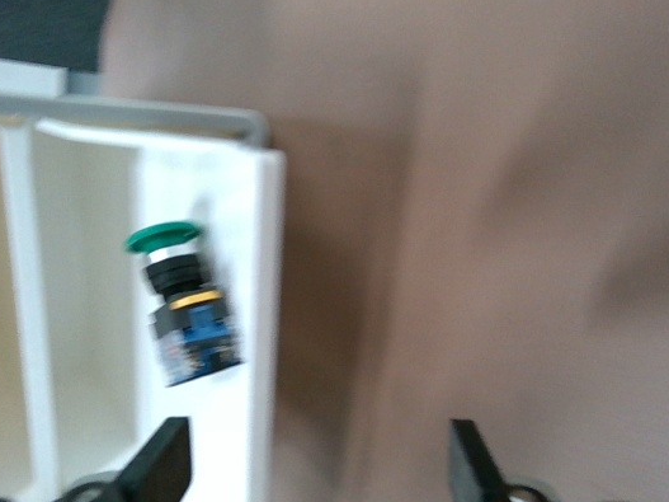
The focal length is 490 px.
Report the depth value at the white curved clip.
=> I don't see any white curved clip in this image.
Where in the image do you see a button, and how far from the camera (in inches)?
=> (184, 304), 10.0 inches
